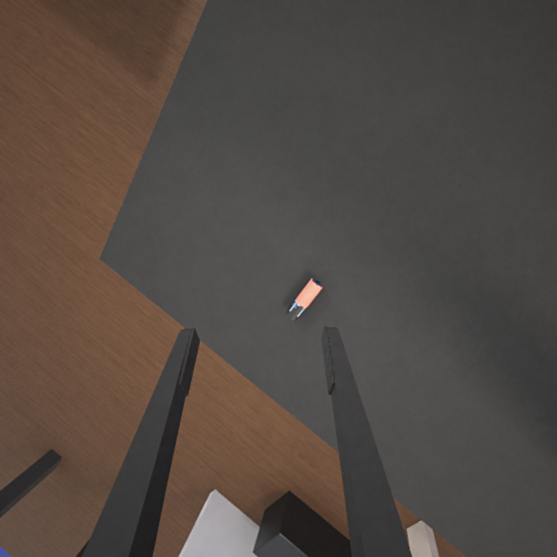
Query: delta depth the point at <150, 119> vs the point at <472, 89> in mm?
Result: approx. 863 millimetres
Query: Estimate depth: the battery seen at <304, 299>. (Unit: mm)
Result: approx. 405 millimetres
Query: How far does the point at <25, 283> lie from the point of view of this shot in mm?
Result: approx. 1647 millimetres
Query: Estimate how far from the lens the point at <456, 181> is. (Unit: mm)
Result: approx. 335 millimetres
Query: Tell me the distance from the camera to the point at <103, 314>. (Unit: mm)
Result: approx. 1545 millimetres
